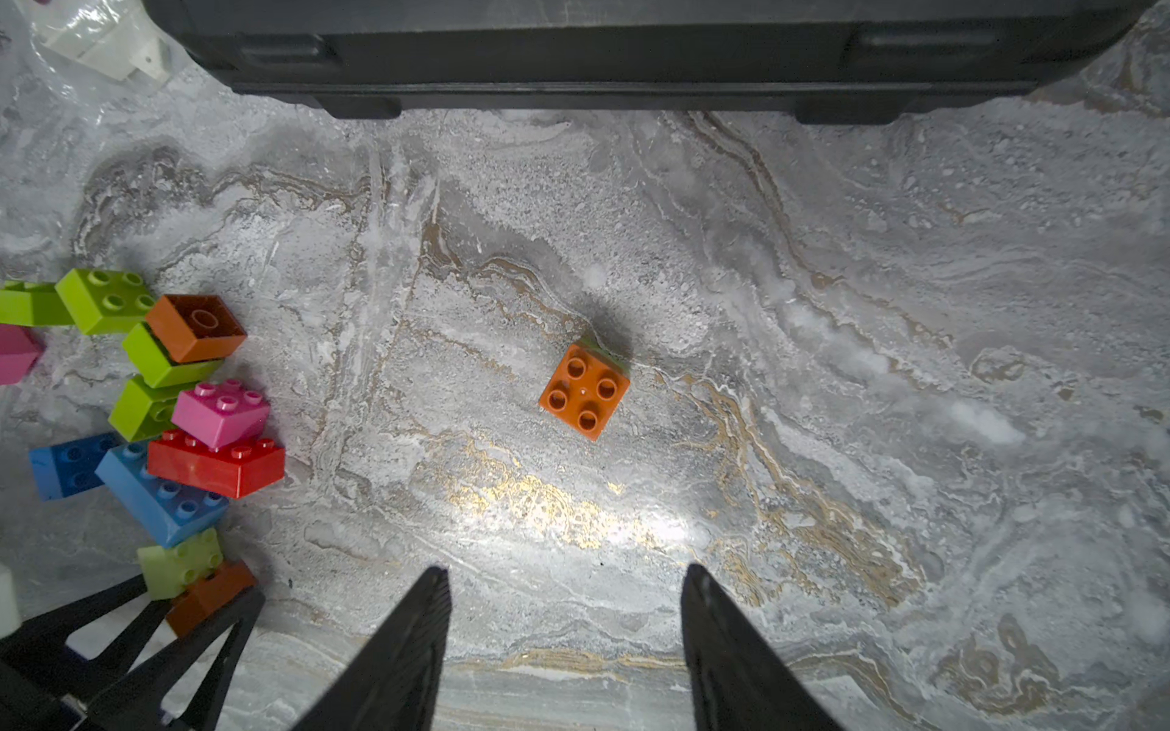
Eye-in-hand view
(1) Suppose the camera faces due south. Is the blue lego brick located at (172,508) on the west or east side of the orange brick located at (587,387)?
Solution: East
(2) The arm nudges the lime green brick located at (107,300) directly toward the orange brick located at (587,387). In which image direction does the lime green brick located at (107,300) move, left or right?
Solution: Right
